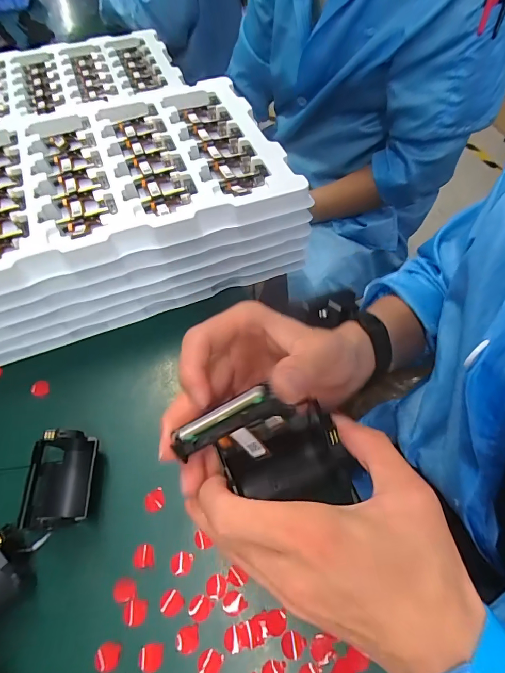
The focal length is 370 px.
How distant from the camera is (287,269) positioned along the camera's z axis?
17.44 inches

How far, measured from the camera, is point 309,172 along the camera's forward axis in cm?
70.7

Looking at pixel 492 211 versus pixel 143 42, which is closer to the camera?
pixel 492 211

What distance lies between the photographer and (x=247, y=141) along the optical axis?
0.409 m

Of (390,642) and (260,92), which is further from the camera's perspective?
(260,92)

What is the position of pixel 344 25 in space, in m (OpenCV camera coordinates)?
(0.122, -0.408, 0.483)

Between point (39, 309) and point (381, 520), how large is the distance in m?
0.334

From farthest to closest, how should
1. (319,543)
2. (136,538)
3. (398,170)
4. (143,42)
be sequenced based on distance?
1. (143,42)
2. (398,170)
3. (136,538)
4. (319,543)

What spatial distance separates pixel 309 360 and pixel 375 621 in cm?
12.4

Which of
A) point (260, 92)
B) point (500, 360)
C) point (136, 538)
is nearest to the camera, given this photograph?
point (500, 360)

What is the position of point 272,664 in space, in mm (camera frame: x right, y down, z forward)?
(14, 227, 258)

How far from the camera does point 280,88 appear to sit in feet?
2.185

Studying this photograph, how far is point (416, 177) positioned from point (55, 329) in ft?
1.764

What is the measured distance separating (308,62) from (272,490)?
591mm

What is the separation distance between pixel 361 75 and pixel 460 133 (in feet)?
0.524

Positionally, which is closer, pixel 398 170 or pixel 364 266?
pixel 398 170

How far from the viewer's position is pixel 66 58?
65.9 centimetres

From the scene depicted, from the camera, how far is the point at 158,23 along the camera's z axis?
850 mm

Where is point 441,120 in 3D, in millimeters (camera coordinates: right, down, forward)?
(256, -293, 494)

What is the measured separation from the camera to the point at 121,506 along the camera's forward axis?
31.5 centimetres

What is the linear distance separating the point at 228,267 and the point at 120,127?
0.215 m

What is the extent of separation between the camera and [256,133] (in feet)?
1.377

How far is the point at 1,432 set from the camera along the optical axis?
1.163 feet
